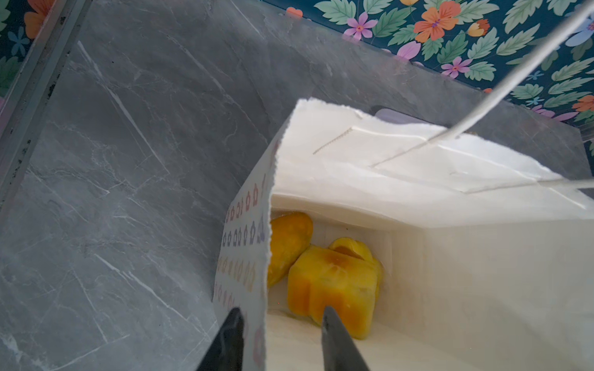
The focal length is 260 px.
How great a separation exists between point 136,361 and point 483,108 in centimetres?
36.1

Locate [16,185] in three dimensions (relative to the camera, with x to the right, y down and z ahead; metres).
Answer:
(-0.309, 0.000, 0.269)

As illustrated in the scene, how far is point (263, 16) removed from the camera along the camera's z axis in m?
0.438

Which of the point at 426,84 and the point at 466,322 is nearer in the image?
the point at 466,322

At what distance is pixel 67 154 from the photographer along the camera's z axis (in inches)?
11.38

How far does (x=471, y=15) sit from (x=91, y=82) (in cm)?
62.3

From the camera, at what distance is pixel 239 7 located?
0.423 m

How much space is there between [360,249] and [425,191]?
0.160 metres

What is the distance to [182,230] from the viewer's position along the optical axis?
0.318m

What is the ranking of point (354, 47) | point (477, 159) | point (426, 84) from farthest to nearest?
point (426, 84), point (354, 47), point (477, 159)

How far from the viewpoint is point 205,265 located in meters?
0.319

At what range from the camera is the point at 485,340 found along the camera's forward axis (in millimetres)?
219

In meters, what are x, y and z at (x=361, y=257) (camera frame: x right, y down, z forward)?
(0.076, 0.081, 0.322)

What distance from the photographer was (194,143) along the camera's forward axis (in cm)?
34.7

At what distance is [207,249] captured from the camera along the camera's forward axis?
0.323 m

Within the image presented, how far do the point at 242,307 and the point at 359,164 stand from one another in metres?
0.094

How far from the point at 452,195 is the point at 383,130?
0.106 meters

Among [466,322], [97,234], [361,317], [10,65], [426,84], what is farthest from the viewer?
[426,84]

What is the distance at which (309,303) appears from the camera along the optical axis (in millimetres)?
279

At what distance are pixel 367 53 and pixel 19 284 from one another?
1.963 feet

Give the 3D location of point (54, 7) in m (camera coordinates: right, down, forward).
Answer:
(-0.363, -0.249, 0.358)

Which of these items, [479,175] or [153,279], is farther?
[153,279]

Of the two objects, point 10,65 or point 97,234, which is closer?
point 97,234
